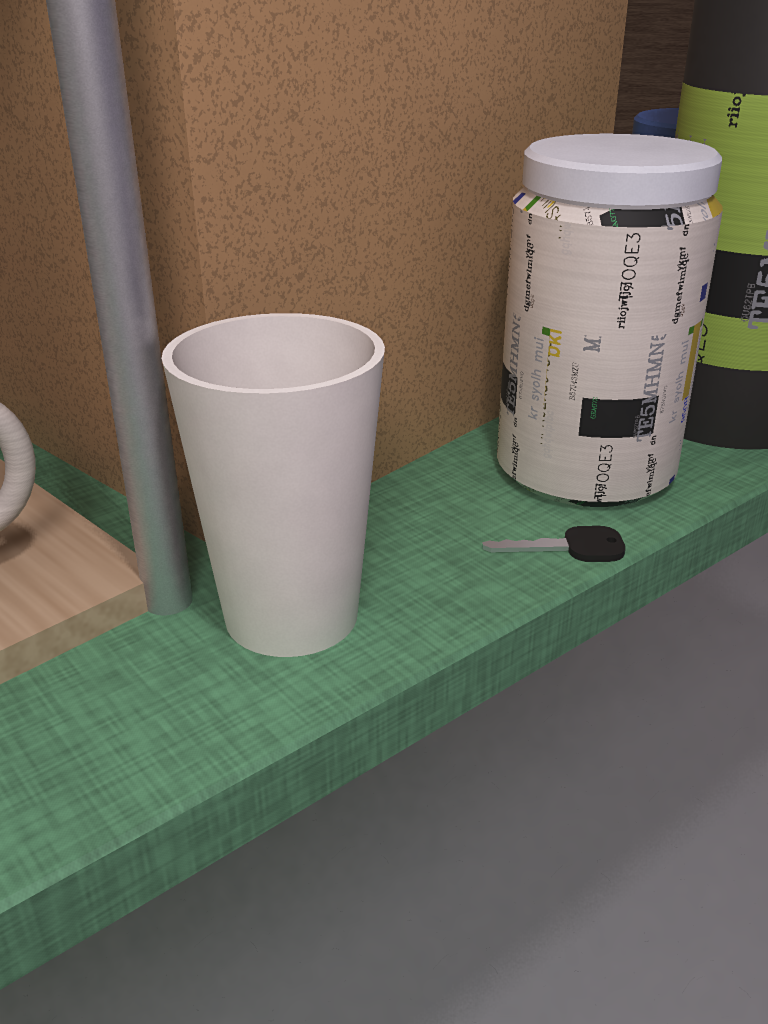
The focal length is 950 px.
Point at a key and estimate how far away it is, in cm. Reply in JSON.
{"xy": [573, 542], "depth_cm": 37.7}
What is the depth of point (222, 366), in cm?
31.5
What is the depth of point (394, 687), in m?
0.308
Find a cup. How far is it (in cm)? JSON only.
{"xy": [280, 468], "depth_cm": 27.6}
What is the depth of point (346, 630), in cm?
32.9
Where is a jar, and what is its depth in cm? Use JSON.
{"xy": [605, 313], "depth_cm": 35.8}
